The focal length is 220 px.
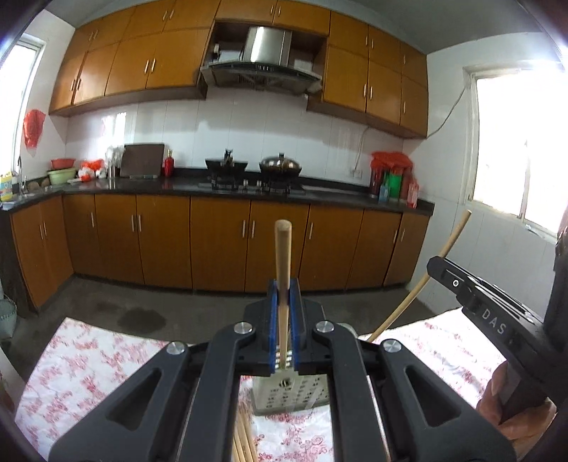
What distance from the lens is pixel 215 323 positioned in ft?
3.93

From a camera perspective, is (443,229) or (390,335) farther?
(443,229)

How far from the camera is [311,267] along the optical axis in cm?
150.6

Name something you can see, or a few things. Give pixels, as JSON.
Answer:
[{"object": "flowered tablecloth", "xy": [88, 359]}]

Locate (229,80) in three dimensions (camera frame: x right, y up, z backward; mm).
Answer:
(-404, 1137, -1317)

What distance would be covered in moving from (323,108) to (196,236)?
52.85 inches

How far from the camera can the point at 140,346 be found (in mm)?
300

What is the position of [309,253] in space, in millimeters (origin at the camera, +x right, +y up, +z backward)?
(181, -146, -1463)

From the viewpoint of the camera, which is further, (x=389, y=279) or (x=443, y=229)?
(x=389, y=279)

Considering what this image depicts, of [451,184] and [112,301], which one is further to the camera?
[451,184]

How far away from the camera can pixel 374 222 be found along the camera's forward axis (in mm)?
1483

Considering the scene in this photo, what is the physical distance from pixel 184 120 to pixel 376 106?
1.56 meters

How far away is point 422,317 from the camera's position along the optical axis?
1.39 metres

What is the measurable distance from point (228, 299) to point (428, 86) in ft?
8.53

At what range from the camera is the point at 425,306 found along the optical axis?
1.54m

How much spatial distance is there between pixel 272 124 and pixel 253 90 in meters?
0.35

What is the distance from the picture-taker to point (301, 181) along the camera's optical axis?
1.84 meters

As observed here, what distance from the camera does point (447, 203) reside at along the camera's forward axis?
55.31 inches
